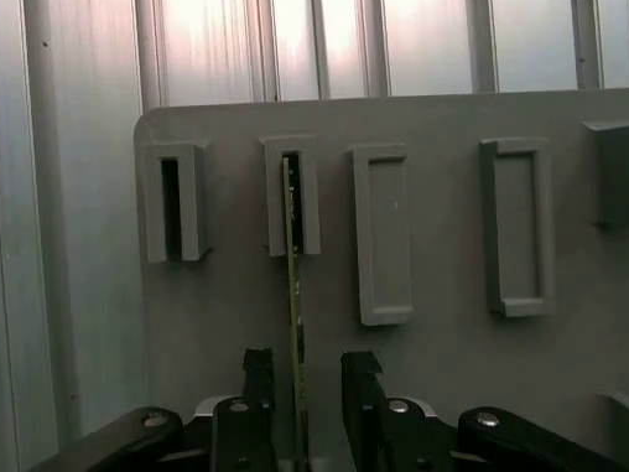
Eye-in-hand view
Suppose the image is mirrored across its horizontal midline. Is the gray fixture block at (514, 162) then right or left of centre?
Right
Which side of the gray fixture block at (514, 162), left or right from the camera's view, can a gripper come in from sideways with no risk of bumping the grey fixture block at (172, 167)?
Right
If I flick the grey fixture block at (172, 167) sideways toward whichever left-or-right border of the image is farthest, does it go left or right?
Right
